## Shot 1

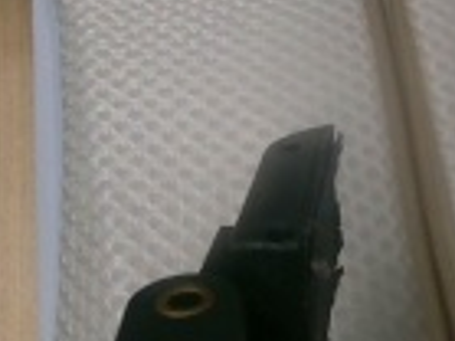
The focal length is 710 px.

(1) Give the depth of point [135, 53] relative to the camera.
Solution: Estimated at 0.160 m.
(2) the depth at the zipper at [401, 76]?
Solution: It's 0.151 m away.
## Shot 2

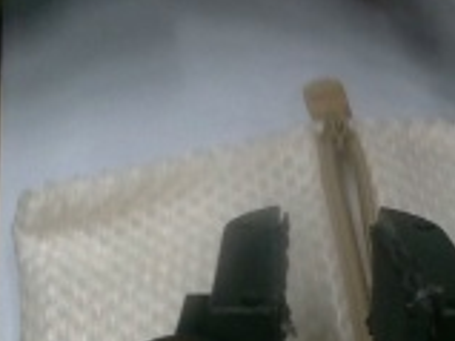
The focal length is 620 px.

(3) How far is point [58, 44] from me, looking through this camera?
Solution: Looks like 0.180 m.
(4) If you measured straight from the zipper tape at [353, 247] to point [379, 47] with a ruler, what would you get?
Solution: The distance is about 0.067 m.
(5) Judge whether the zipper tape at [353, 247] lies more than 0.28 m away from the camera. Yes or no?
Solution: No.
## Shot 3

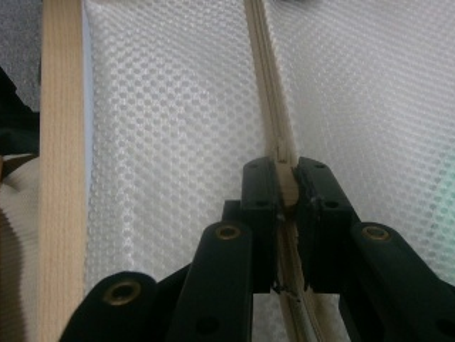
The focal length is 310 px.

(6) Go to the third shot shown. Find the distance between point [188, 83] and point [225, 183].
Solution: Around 0.048 m, point to point.
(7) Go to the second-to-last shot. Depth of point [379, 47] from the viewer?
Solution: Its depth is about 0.174 m.
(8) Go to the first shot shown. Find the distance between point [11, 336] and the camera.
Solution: Roughly 0.163 m from the viewpoint.
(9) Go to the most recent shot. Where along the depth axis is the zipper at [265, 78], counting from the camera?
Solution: Maybe 0.133 m.
